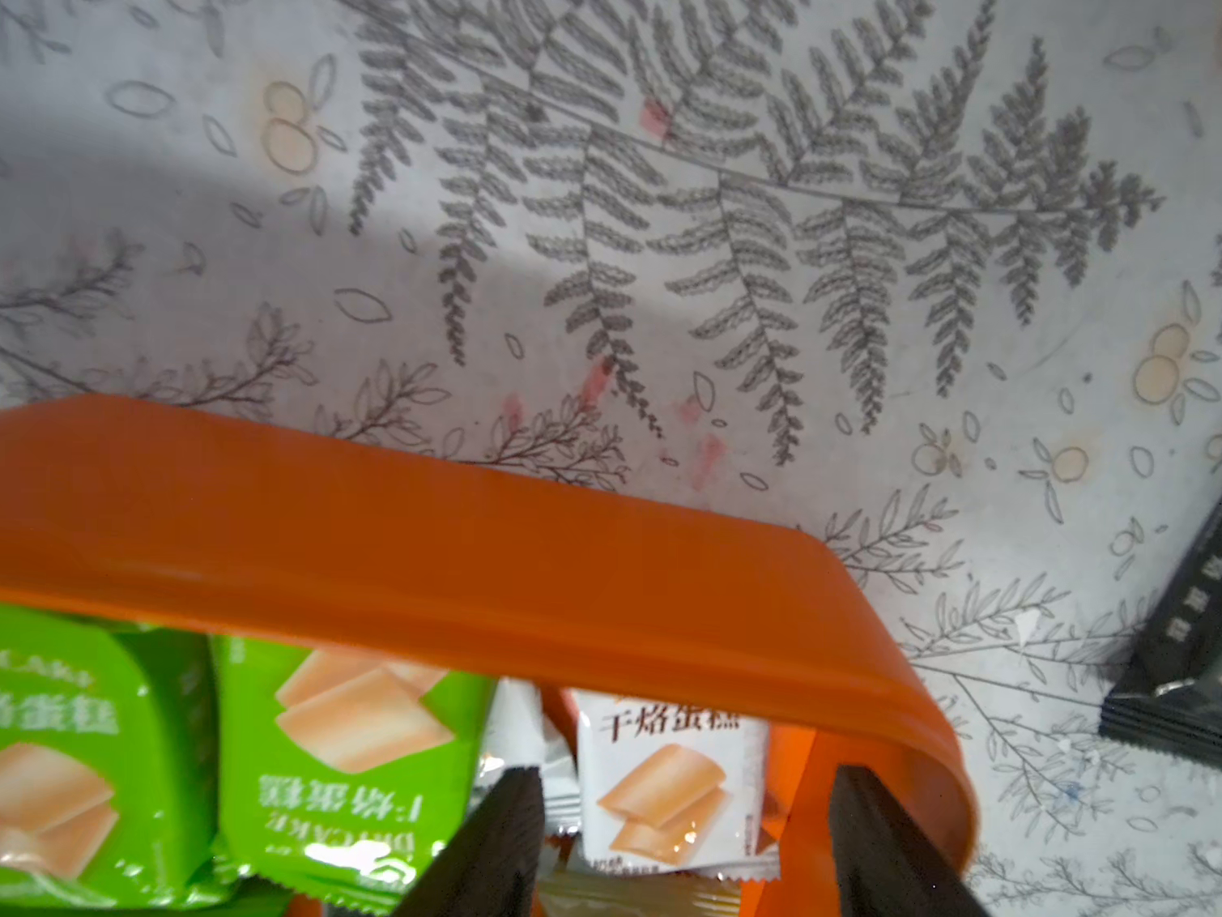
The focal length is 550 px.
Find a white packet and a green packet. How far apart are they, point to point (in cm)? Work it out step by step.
White packet: pixel (670, 761), depth ≈ 12.4 cm
Green packet: pixel (65, 710), depth ≈ 9.3 cm
Offset across the image ≈ 10.5 cm
Depth offset = 12.4 − 9.3 = 3.1 cm
Distance = √(offset across the image² + depth offset²) = √(10.5² + 3.1²) = 10.9 cm
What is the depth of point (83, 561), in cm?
6.3
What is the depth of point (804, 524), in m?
0.13
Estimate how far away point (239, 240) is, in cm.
10.2
